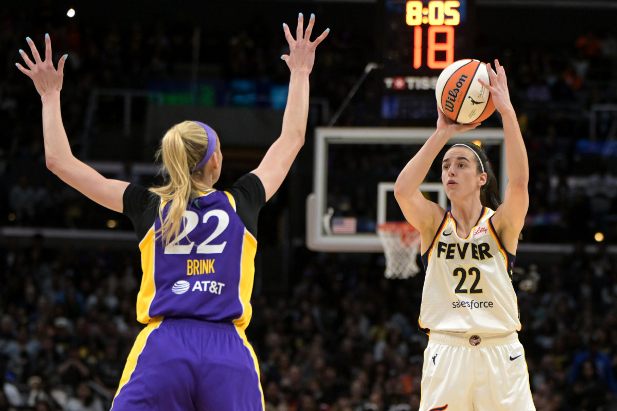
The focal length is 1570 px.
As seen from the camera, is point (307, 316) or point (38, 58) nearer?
point (38, 58)

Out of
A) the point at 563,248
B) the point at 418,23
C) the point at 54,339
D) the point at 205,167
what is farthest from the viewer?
the point at 563,248

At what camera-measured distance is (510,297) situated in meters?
8.59

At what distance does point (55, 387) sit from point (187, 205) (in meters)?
17.7

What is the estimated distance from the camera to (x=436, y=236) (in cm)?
891

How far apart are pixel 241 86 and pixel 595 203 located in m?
9.10

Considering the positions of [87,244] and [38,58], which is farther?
[87,244]

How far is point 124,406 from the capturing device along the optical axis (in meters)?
5.86

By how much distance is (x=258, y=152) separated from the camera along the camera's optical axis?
36.2 meters

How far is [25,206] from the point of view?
1284 inches

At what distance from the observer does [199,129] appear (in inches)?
258

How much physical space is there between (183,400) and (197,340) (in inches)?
10.0

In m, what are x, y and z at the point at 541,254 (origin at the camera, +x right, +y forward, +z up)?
(4.81, 32.37, -1.01)

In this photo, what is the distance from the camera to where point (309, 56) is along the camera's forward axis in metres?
7.46

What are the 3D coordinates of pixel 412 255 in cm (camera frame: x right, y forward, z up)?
(113, 1706, -55)

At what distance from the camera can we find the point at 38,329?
1052 inches

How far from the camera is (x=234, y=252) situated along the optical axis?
6.32m

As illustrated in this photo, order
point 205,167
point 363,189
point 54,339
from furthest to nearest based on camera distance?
1. point 54,339
2. point 363,189
3. point 205,167

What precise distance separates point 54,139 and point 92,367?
733 inches

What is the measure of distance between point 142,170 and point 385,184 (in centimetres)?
1538

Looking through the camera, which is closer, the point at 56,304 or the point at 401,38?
the point at 401,38

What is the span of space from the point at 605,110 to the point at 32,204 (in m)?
12.2

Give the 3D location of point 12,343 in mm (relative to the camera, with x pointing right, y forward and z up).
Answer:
(-4917, 26078, -2294)
